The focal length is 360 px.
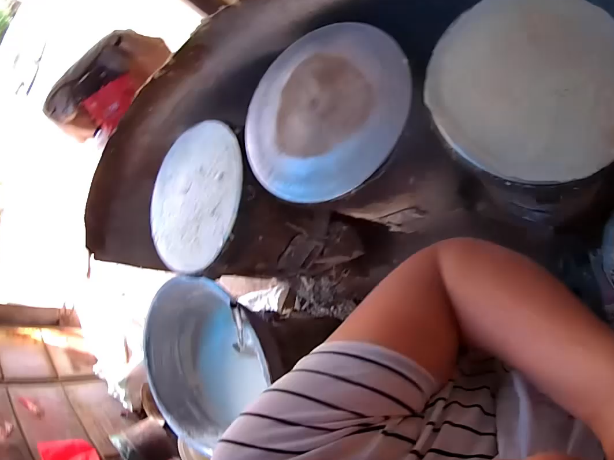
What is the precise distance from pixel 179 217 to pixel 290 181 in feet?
1.141

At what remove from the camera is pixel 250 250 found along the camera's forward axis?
875mm

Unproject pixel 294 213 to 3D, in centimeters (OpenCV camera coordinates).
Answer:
(-3.2, -4.2, 89.3)

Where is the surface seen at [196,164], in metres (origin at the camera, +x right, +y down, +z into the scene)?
(-0.276, -0.151, 0.839)

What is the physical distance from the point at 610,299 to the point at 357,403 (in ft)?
3.104

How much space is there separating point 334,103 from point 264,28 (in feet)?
1.186

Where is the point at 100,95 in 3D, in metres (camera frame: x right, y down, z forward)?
(-1.135, -0.643, 1.557)

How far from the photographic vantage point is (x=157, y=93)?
0.881m

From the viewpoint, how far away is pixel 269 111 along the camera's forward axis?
72.9 cm

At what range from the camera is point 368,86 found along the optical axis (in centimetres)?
59.1

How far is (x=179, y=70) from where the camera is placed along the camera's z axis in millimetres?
835

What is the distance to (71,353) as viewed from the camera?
7.513 ft

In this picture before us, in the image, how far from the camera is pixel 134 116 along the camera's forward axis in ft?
3.015

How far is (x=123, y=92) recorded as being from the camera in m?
1.598

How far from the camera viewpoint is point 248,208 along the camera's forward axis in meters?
0.796

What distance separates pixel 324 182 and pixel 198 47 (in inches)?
19.91
